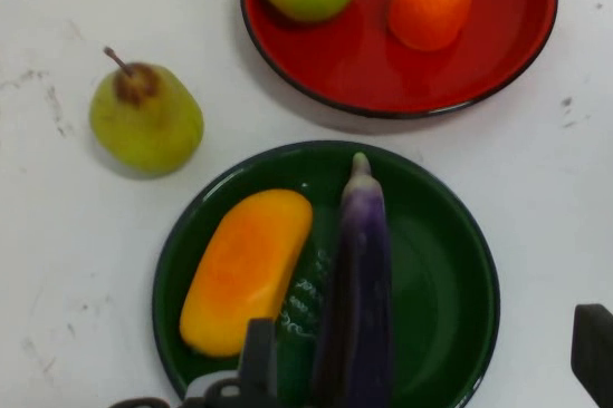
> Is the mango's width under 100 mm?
yep
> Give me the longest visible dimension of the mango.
118 mm
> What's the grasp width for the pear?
77 mm
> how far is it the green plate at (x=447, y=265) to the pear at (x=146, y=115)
223 mm
